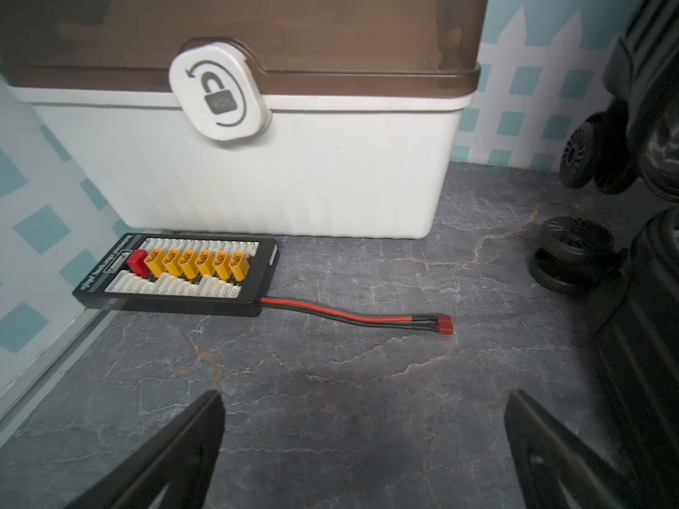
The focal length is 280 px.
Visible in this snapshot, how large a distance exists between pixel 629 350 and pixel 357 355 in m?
0.160

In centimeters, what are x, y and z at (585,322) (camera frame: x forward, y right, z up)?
(20.9, 19.2, -4.9)

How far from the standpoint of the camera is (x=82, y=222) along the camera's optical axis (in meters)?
0.279

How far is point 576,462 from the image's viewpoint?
0.202ft

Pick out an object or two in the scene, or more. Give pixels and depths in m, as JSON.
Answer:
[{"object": "red-and-black lead", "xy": [358, 319], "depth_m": 0.216}, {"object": "black connector board", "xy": [178, 273], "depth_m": 0.242}]

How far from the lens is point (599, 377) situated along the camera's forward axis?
0.181 m

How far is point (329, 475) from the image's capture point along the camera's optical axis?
0.519ft

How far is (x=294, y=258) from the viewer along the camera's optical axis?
0.265 meters

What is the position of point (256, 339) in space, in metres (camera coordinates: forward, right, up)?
(0.214, -0.059, -0.057)

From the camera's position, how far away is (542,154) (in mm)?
390

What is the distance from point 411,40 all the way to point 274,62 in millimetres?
83

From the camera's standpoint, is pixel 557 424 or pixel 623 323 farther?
pixel 623 323

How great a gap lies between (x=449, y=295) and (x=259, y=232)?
18.3 centimetres

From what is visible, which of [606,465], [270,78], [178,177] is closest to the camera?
[606,465]

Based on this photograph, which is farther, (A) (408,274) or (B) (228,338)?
(A) (408,274)

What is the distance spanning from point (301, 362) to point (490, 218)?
237 millimetres

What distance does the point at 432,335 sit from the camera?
20.9cm

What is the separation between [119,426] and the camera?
0.181 metres
